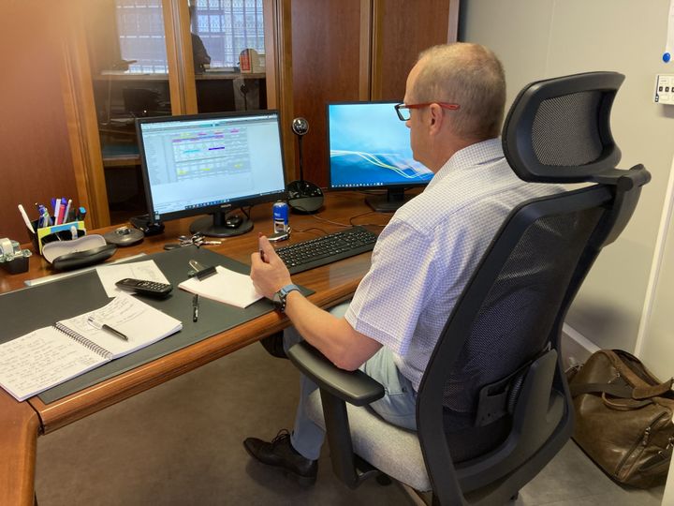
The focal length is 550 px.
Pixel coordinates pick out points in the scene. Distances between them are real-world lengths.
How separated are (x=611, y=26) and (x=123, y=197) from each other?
1972mm

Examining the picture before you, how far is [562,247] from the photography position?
0.97 meters

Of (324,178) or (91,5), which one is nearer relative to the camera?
(91,5)

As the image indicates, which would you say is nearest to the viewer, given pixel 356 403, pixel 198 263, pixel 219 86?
pixel 356 403

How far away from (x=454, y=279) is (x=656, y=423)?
1167 millimetres

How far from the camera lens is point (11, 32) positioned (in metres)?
2.02

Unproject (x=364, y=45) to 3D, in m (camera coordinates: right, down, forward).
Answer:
(0.13, -0.97, 2.56)

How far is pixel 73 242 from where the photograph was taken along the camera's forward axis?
1.63 m

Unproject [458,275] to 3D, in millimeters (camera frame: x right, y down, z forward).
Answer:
(219, 41, 989)

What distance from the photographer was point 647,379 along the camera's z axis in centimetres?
180

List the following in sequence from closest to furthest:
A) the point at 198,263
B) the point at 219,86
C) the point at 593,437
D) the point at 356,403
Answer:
1. the point at 356,403
2. the point at 198,263
3. the point at 593,437
4. the point at 219,86

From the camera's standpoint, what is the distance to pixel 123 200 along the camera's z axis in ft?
7.60

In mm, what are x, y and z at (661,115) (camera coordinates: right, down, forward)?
(1013, -428, 1707)

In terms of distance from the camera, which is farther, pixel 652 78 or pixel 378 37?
pixel 378 37

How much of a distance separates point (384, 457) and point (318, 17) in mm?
2046

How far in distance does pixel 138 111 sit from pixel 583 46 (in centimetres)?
179

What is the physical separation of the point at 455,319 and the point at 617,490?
1.33 m

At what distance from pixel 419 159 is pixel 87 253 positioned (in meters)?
0.99

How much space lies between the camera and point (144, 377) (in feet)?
3.53

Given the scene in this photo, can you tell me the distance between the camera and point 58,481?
6.00 feet

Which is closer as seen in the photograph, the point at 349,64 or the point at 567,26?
the point at 567,26

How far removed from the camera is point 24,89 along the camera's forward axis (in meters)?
2.09

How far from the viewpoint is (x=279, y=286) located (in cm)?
135
